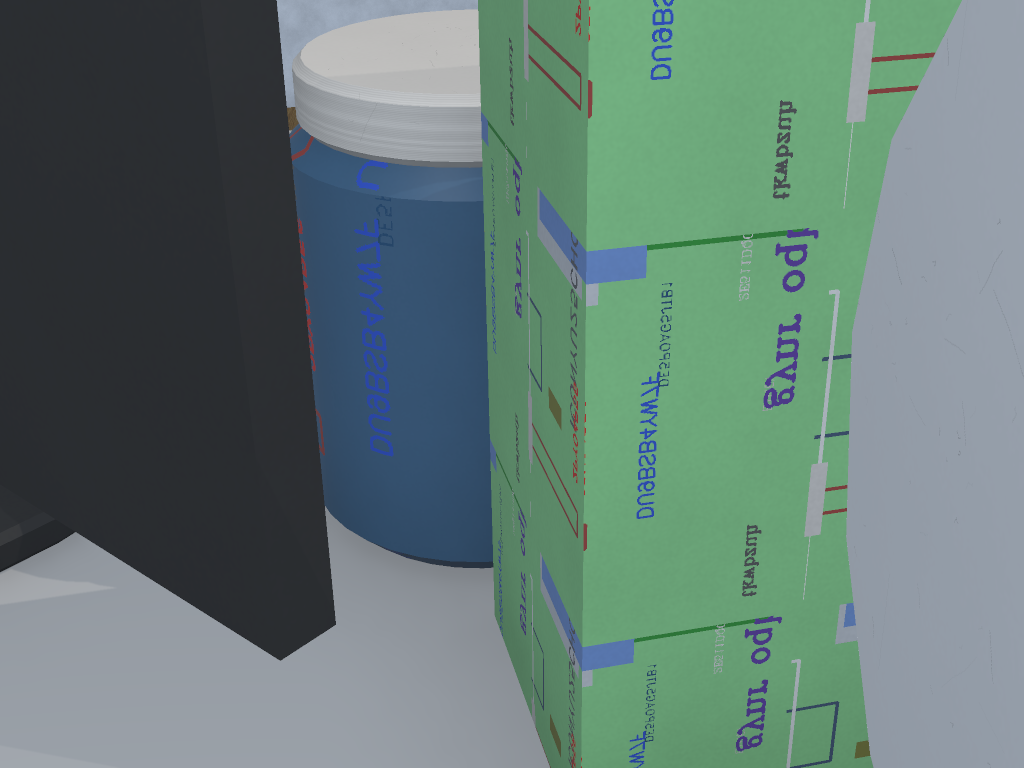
**Question:** Could you estimate how far pixel (533, 190) is from the camera, in m?
**Answer:** 0.21 metres.

**Question:** Guess how far pixel (154, 554) is from the lens. Use m.
**Answer:** 0.15 metres.

**Question:** For pixel (874, 435) and pixel (174, 613), which is farther from the camera?
**Answer:** Pixel (174, 613).

**Question:** How far would I have to move to get from pixel (166, 715) to pixel (174, 613) in a straight line, in m?
**Answer:** 0.03 metres.

**Question:** Does pixel (166, 715) fall at a range of less than 0.1 metres from the camera? Write 1 for yes and 0 for no.
**Answer:** 0

**Question:** In three-dimensional space, how far apart are pixel (965, 627) and pixel (646, 465), in m?
**Answer:** 0.09 metres.

**Question:** Ranking pixel (646, 465) and pixel (965, 627) by distance from the camera, which comes out farther?
**Answer:** Pixel (646, 465).

